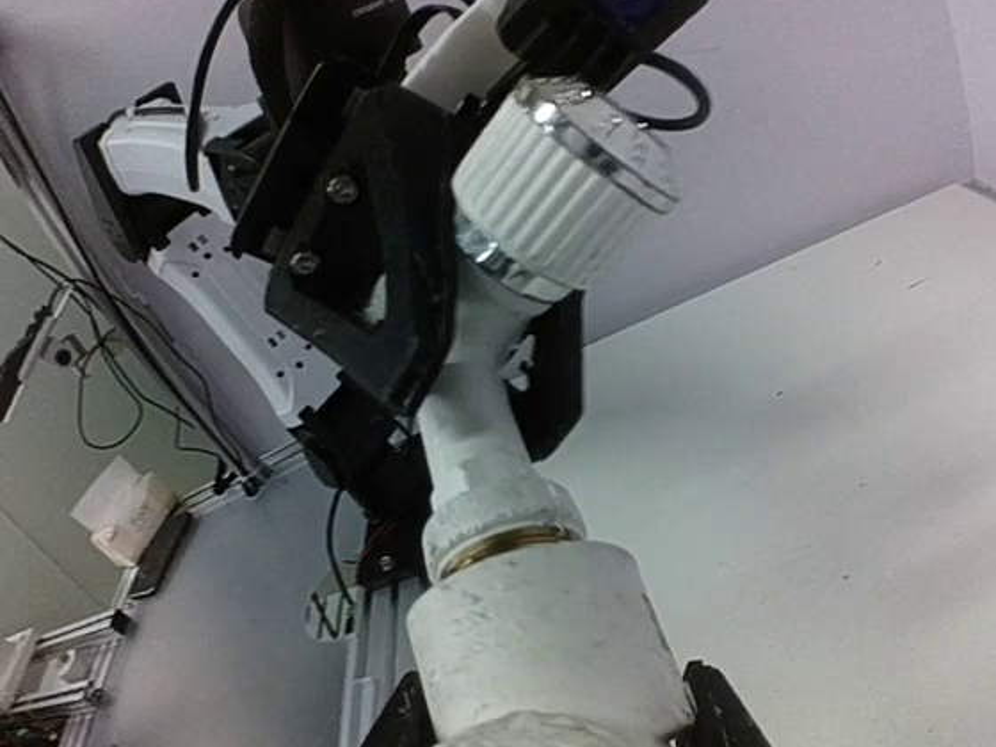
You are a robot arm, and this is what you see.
The gripper should point straight at the ribbed white knob at column 562, row 176. How far must it move in each in-plane direction? Tell me briefly. -> You'd go 0.1 centimetres left and 7.6 centimetres up.
Question for the scene: gripper goes 9 centimetres ahead in its facing direction — is the ribbed white knob at column 562, row 176 still beyond it? (yes/no) -> No.
